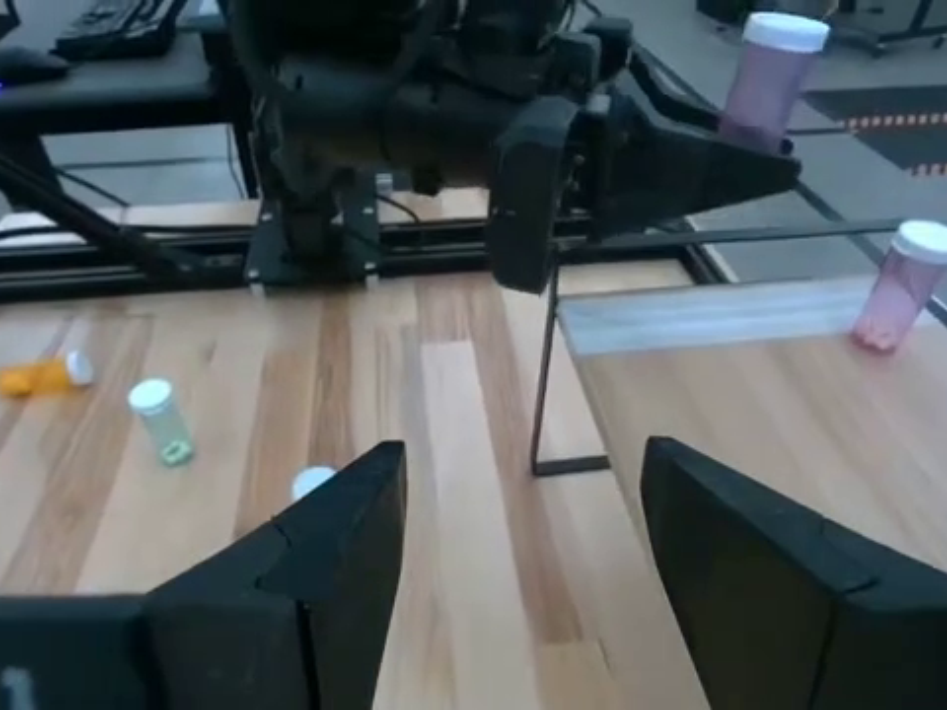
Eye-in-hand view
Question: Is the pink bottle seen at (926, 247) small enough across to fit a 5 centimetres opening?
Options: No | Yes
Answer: Yes

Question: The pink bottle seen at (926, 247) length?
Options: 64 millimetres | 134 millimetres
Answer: 64 millimetres

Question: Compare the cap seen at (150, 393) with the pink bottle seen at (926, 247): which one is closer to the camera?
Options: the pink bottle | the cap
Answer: the pink bottle

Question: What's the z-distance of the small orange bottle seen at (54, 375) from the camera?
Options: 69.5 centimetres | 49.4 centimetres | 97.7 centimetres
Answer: 49.4 centimetres

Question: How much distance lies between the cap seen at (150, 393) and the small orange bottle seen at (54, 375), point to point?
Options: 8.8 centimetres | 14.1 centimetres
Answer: 14.1 centimetres

